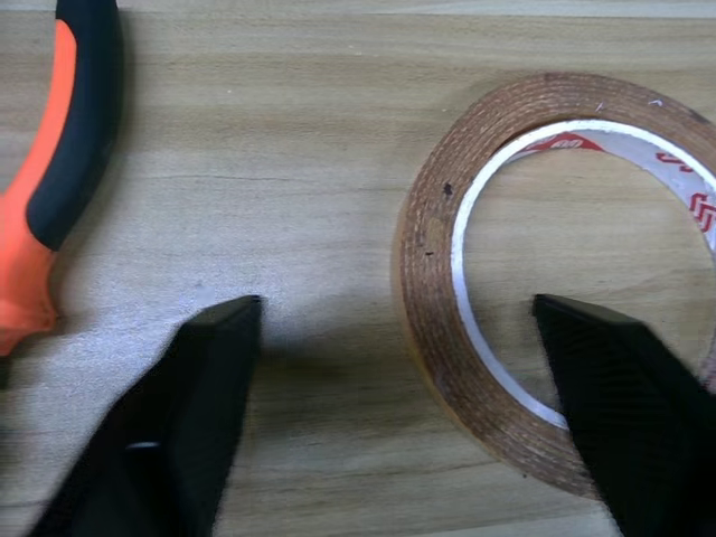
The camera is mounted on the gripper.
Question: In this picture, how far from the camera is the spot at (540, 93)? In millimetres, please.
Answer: About 114 millimetres

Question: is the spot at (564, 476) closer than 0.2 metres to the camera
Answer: Yes

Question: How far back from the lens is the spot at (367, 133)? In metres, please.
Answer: About 0.116 metres

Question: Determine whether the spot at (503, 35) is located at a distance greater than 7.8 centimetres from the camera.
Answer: Yes

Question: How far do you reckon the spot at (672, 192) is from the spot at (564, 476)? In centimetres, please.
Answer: About 8.5 centimetres

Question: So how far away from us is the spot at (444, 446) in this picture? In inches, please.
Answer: About 4.0 inches

